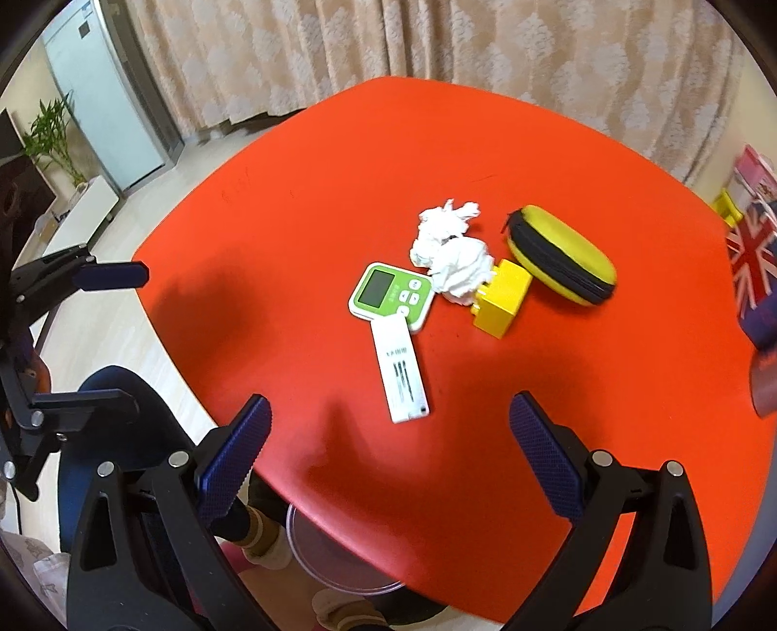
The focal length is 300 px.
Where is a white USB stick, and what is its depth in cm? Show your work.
Pixel: (400, 375)
Endpoints: (387, 316), (411, 418)
Span in pixels = sqrt((411 - 387)**2 + (418 - 316)**2) = 105 px
True span ~ 5.7 cm
Distance from the camera = focal length * true span / span in pixels = 300 * 5.7 / 105 = 16.3 cm
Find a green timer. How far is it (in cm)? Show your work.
Pixel: (387, 290)
Endpoints: (357, 286), (429, 307)
Span in pixels = sqrt((429 - 357)**2 + (307 - 286)**2) = 75 px
True span ~ 4.8 cm
Distance from the camera = focal length * true span / span in pixels = 300 * 4.8 / 75 = 19.2 cm
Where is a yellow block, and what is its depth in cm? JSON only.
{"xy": [498, 299], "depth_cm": 14.8}
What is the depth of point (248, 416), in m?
0.09
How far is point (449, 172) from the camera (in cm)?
24.8
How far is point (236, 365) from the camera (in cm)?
17.6
